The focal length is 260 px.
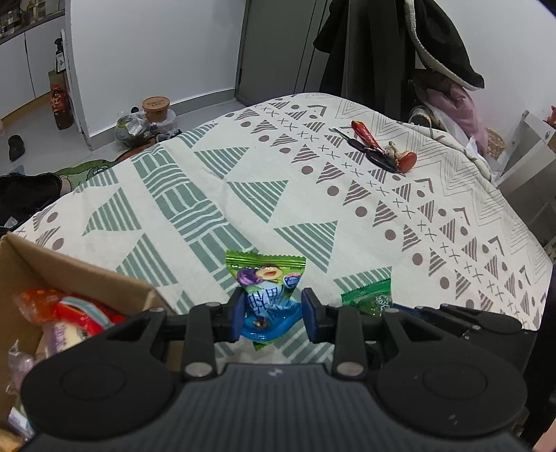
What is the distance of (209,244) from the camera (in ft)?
0.836

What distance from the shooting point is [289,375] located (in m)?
0.058

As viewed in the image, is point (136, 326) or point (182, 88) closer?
point (136, 326)

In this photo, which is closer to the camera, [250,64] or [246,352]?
[246,352]

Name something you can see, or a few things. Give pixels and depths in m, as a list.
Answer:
- blue-green packet (267, 296): 0.139 m
- cardboard box (87, 274): 0.121 m

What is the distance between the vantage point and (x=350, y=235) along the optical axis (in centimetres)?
28.3

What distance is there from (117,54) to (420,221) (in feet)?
4.162

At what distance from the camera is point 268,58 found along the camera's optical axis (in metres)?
1.161

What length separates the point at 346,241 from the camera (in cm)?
27.8

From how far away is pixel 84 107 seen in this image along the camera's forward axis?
0.840 meters

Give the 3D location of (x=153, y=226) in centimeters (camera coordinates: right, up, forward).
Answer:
(-13.1, 0.5, 25.8)

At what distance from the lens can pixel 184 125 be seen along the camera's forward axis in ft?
4.009

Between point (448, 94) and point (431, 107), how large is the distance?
0.070 metres

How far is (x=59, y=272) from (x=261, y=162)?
27.6 cm

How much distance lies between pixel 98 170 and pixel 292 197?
1030 millimetres

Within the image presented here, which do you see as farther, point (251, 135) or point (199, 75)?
point (199, 75)

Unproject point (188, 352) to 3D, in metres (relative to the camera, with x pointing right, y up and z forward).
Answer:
(-0.025, -0.035, 0.066)

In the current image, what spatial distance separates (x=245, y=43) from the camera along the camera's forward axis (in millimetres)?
1197
